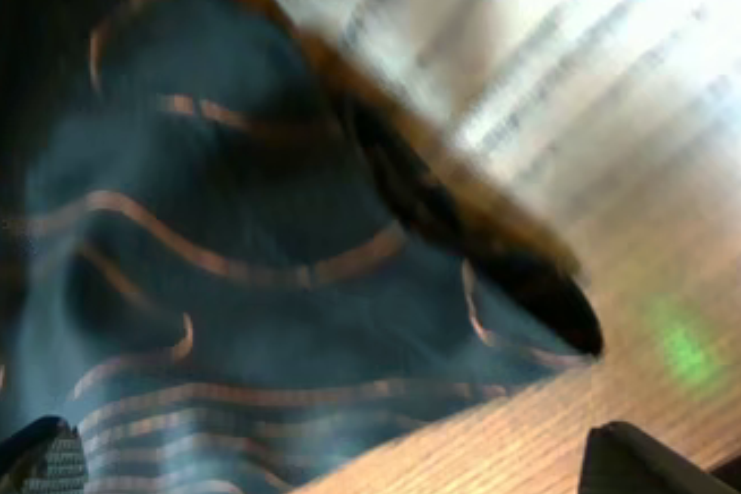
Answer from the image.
Quick check: fingertips to the fabric at <7, 196>, along the approach axis, how far? A rough figure will do.

The fabric at <7, 196>: 1 inch.

Need to align with the fabric at <7, 196>: what's my horizontal and vertical correction? A rough figure will do.

Slide 2 inches left and 1 inch up.

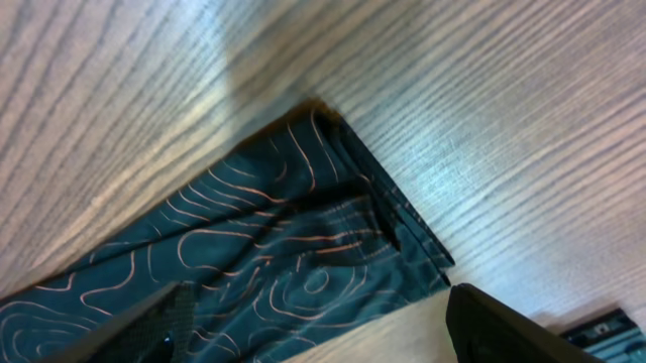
Quick check: fingertips to the fabric at <297, 238>, along the approach axis, how far? A rough figure will do.

The fabric at <297, 238>: 4 inches.

